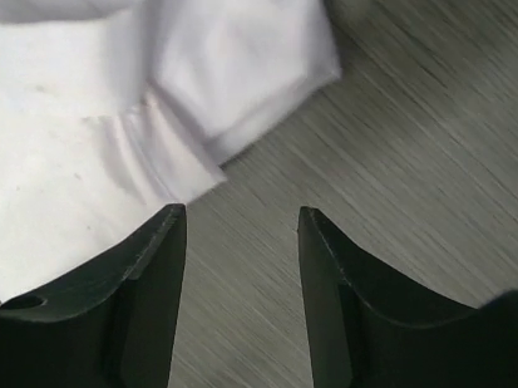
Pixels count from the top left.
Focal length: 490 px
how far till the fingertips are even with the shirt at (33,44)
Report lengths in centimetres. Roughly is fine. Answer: 8 centimetres.
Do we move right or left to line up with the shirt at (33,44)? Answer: Left.
